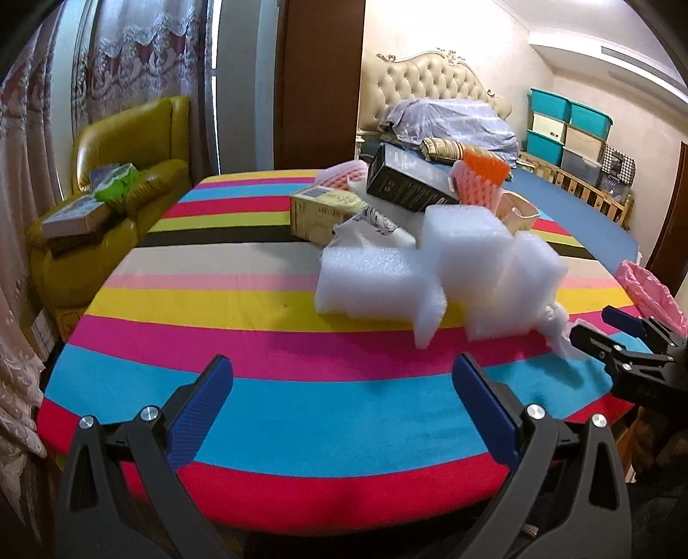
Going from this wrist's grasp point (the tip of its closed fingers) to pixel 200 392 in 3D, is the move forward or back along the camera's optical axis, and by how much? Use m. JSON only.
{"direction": "back", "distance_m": 0.051}

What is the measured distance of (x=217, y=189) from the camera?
450 millimetres

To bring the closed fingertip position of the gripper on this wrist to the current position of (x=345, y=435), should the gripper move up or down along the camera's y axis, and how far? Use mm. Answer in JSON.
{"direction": "down", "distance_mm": 57}

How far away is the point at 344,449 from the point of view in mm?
133

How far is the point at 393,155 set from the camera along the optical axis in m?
0.214

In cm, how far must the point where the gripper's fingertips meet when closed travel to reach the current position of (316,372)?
5.7

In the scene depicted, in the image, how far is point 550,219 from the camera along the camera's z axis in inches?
19.13

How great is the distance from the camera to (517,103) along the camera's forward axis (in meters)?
2.246

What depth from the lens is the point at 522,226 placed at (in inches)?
9.35

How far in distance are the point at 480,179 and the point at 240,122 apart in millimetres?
1529

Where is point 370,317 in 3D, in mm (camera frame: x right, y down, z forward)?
(21, 26, 199)

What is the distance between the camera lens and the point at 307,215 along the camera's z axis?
0.286 metres

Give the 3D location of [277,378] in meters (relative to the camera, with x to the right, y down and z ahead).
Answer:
(-0.045, 0.065, 0.170)

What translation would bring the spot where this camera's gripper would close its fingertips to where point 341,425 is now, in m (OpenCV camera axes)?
(-0.001, 0.052, 0.016)

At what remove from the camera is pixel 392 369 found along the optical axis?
180 millimetres

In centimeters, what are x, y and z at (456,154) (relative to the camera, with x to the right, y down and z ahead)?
(65.2, -74.8, 131.0)

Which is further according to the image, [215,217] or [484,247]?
[215,217]

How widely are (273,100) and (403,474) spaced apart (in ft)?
3.040

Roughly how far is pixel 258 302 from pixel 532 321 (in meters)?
0.241

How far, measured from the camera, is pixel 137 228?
78.1 centimetres

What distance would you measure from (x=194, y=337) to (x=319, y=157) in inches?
30.58

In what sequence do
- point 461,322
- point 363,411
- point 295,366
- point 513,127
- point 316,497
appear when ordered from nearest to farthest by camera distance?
point 316,497, point 363,411, point 295,366, point 461,322, point 513,127

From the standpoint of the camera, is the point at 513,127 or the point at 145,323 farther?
the point at 513,127

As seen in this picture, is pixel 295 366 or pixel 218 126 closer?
pixel 295 366

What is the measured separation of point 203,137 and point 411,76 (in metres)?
1.699

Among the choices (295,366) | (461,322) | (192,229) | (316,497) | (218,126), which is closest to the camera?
(316,497)

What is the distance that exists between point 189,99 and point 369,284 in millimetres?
1802
